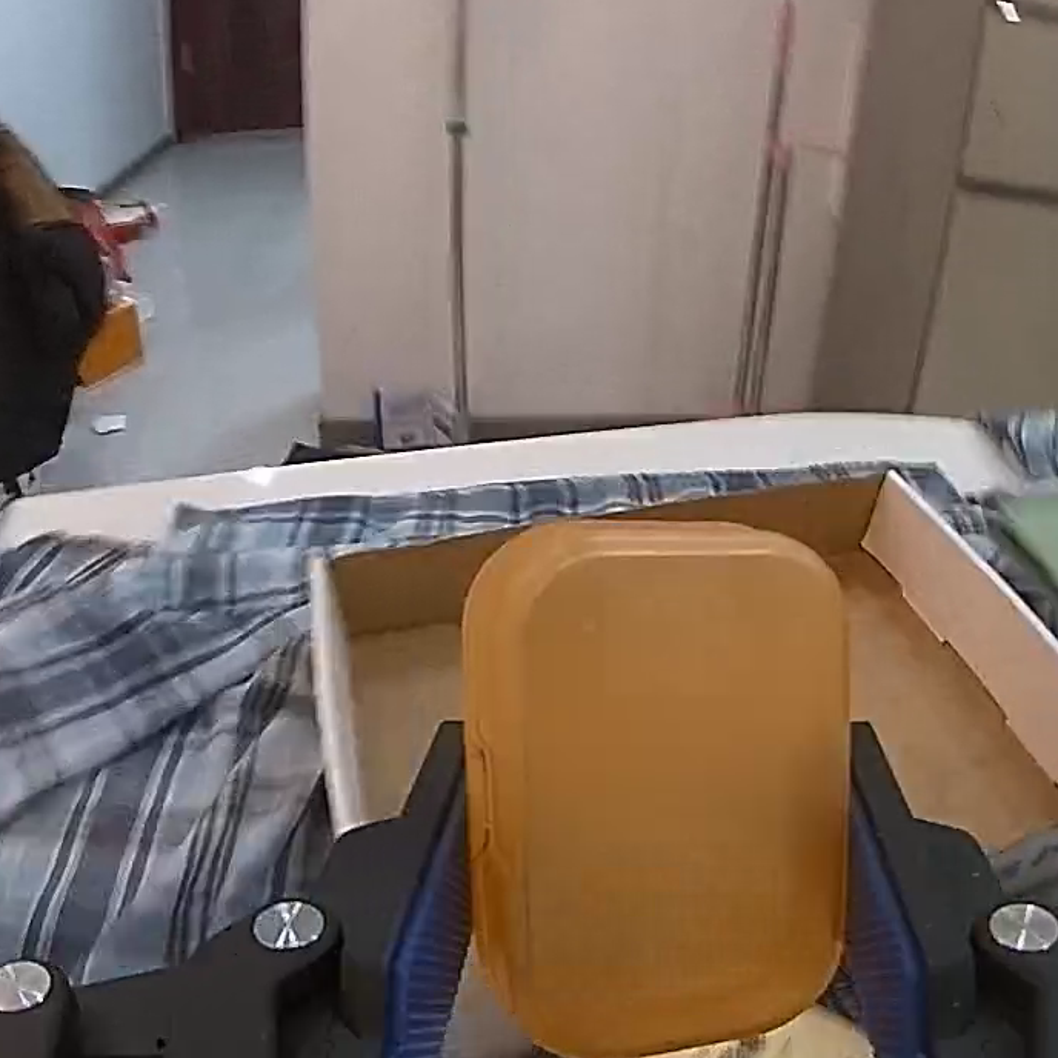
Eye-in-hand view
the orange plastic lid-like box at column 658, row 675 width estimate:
4 cm
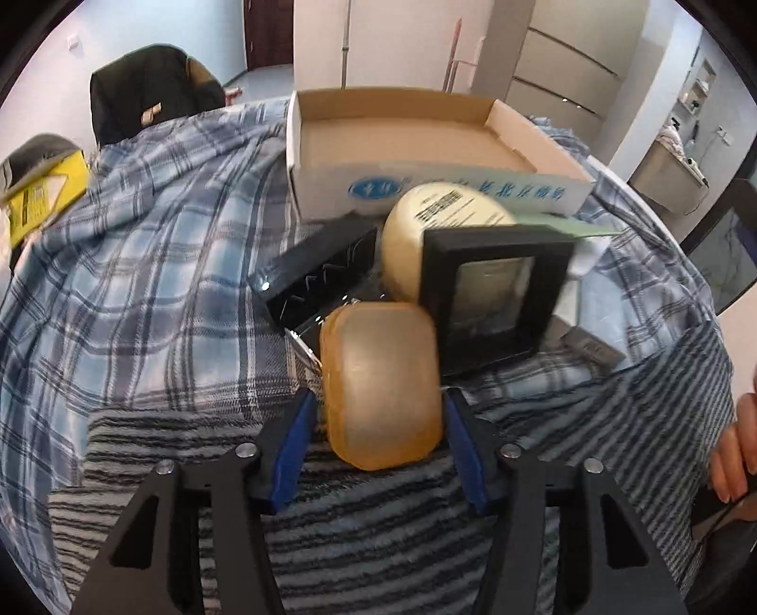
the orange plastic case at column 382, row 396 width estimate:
4 cm
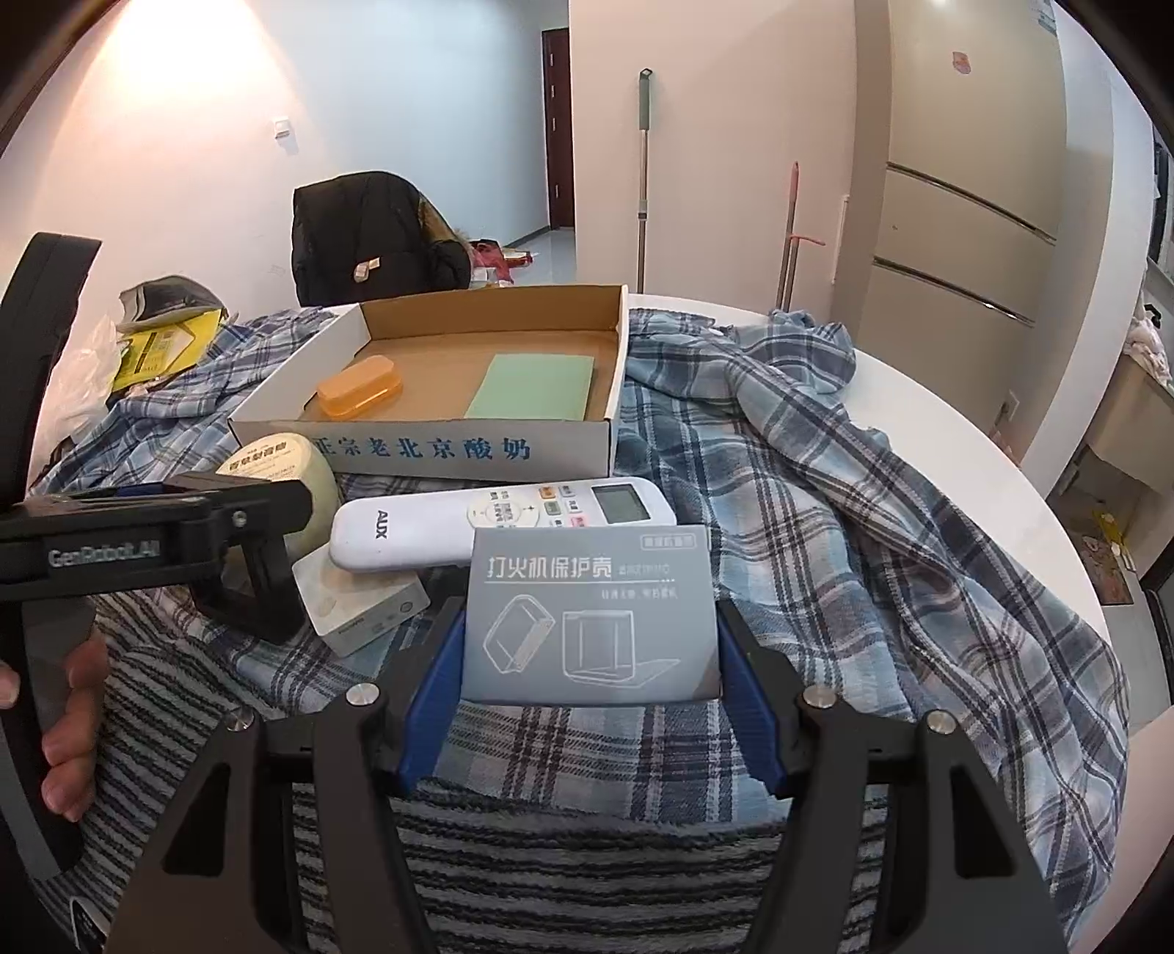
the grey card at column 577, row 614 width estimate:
6 cm
